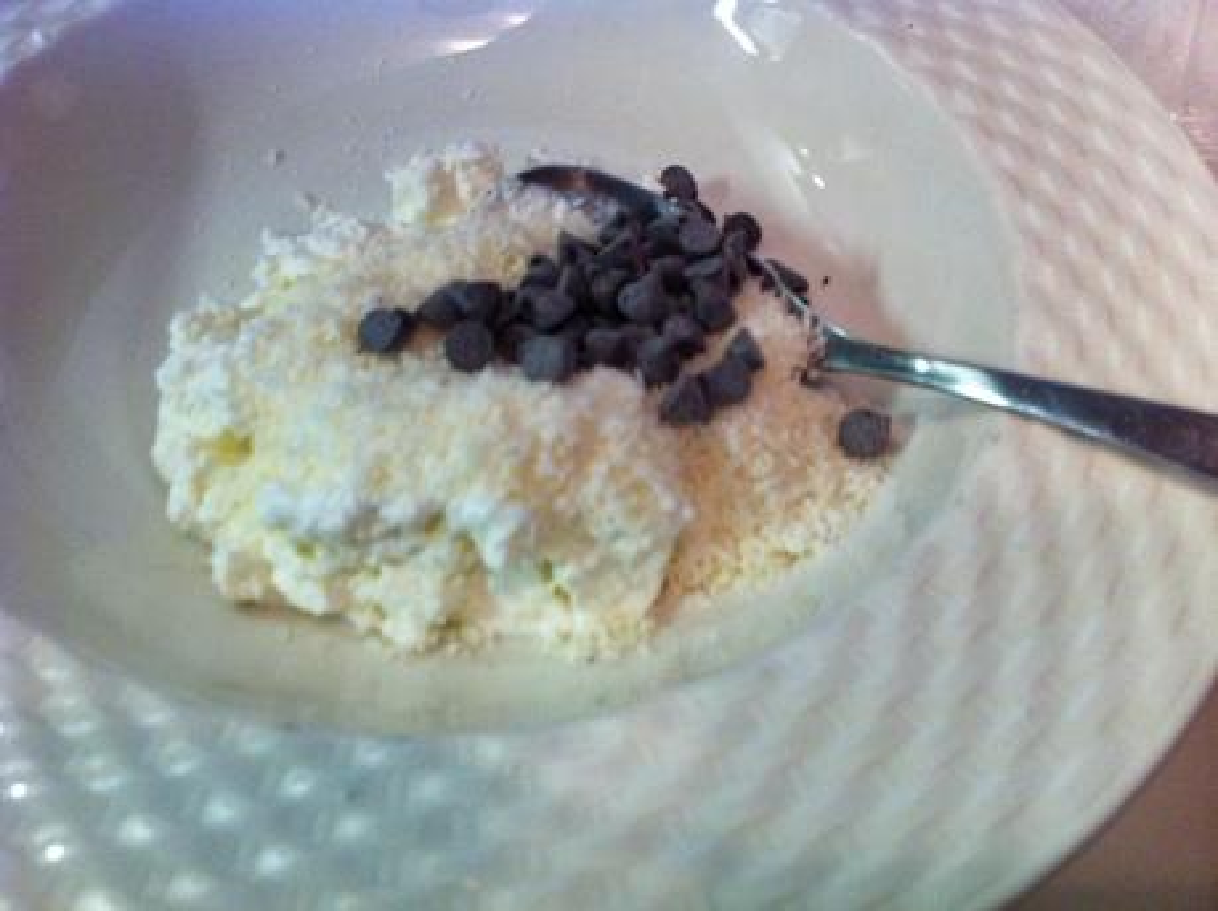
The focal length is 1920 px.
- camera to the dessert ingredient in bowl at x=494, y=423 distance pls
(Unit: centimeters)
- around 29.5 cm
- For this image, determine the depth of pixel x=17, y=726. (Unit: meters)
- around 0.267 m
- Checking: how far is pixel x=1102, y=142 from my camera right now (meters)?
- around 0.329 m
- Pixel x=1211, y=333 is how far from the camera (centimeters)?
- around 29.9 cm
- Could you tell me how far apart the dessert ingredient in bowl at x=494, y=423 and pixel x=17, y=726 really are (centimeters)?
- around 8.2 cm
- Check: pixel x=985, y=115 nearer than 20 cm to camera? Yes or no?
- no
